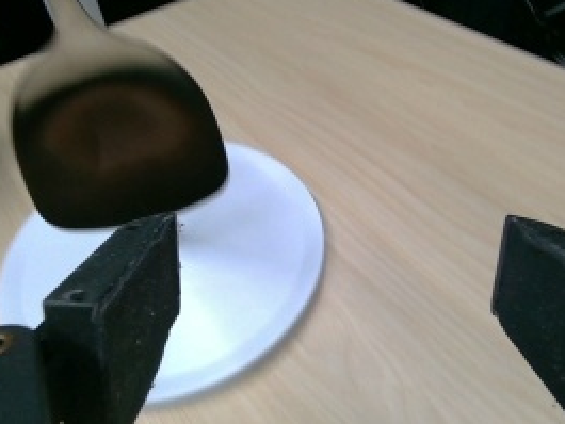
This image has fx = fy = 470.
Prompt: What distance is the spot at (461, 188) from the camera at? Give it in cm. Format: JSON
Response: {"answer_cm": 34.0}

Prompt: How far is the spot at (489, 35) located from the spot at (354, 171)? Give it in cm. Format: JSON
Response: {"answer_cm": 114.9}

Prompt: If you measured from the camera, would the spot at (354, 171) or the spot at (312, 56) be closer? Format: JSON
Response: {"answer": "spot at (354, 171)"}

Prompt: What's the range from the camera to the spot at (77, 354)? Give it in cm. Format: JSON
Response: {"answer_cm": 6.5}

